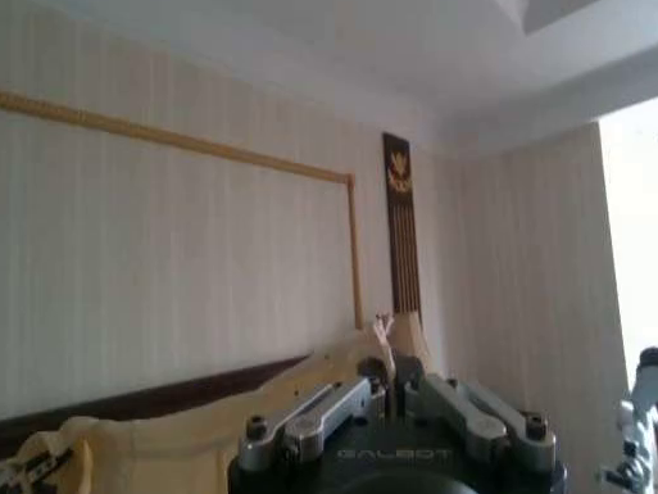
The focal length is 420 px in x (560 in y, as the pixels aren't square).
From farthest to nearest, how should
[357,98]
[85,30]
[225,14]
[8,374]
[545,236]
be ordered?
[545,236] > [357,98] > [225,14] > [85,30] > [8,374]

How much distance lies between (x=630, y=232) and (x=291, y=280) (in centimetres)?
289.2

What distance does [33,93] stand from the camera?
1518 mm

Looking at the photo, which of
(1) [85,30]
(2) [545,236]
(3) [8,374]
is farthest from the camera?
(2) [545,236]

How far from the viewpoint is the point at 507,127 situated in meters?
3.413

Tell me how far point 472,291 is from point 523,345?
556 mm

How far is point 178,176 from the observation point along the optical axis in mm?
1860

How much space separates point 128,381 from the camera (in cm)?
164.1

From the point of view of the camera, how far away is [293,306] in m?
2.245

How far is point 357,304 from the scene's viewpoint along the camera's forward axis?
102.18 inches

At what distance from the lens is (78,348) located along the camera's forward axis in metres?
1.540

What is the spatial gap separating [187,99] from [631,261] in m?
3.395

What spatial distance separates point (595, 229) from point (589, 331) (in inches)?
23.34

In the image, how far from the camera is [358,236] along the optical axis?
8.778 feet

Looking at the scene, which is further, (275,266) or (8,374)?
(275,266)

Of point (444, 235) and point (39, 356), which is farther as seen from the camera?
point (444, 235)

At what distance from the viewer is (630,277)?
3118 mm

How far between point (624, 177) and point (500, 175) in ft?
3.345

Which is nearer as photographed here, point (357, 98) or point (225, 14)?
point (225, 14)

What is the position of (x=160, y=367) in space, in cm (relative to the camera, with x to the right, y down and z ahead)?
(-66.6, 36.1, 173.1)

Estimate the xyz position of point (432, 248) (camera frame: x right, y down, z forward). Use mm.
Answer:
(840, 7, 3291)

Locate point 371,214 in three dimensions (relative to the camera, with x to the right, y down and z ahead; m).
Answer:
(0.292, -0.162, 2.784)

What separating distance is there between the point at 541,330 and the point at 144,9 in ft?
10.427
